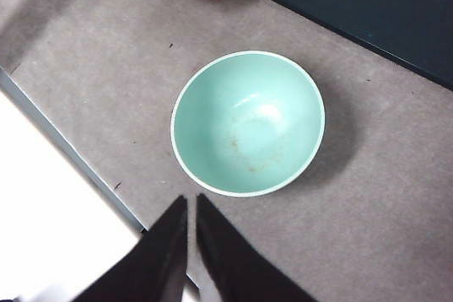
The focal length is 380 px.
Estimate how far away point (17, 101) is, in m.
0.46
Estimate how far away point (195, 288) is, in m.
0.32
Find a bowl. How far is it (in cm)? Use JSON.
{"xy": [247, 125], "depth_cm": 34.8}
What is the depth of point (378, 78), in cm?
32.4
